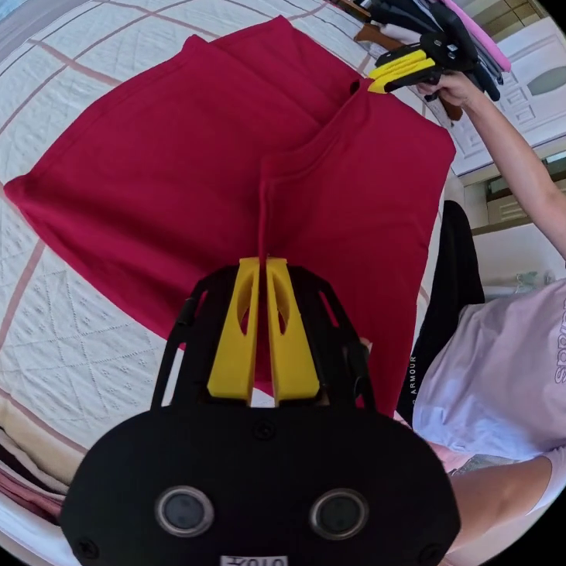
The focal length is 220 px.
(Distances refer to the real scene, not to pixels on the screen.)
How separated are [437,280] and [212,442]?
0.617 meters

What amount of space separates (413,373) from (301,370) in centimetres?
56.1

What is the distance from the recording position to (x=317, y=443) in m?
0.048

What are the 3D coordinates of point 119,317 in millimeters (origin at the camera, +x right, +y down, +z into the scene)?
(-139, 33, 152)

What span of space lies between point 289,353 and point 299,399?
17mm

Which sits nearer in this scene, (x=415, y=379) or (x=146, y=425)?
(x=146, y=425)

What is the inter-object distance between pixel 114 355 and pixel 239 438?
6.72 inches

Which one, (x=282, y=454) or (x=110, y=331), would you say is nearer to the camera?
(x=282, y=454)

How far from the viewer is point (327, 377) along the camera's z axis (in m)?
0.070

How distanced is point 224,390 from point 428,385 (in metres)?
0.567

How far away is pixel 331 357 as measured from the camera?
76mm

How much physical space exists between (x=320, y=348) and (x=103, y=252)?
0.175m

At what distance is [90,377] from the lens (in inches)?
5.34

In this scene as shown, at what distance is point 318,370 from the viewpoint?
72 millimetres

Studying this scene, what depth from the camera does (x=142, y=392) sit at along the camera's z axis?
156 millimetres

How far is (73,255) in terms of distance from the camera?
4.91 inches

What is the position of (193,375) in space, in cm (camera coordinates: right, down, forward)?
(-2.9, 3.2, 6.5)

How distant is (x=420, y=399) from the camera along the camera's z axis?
434mm

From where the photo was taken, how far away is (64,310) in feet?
0.422

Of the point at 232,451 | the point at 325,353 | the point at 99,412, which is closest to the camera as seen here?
the point at 232,451

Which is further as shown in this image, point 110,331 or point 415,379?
point 415,379

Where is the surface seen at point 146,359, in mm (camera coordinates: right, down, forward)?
(-117, 70, 160)

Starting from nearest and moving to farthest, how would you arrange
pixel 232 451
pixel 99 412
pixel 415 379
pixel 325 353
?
pixel 232 451 < pixel 325 353 < pixel 99 412 < pixel 415 379
